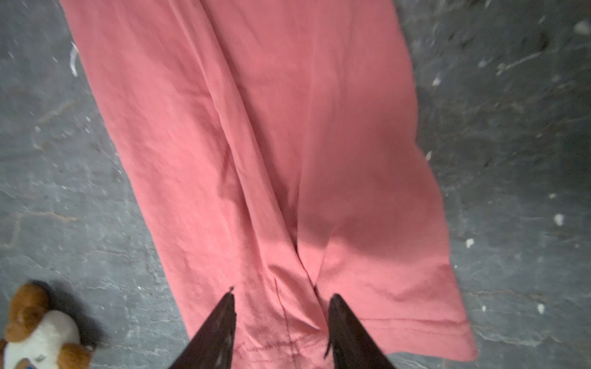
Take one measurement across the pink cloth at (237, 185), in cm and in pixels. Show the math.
Actual span: about 21.8 cm
Opposite edges: (141, 208), (415, 145)
Span in the image = sqrt((415 - 141)^2 + (208 - 145)^2) = 281 px
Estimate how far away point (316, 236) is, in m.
0.148
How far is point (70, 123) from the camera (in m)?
0.193
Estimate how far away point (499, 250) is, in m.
0.139
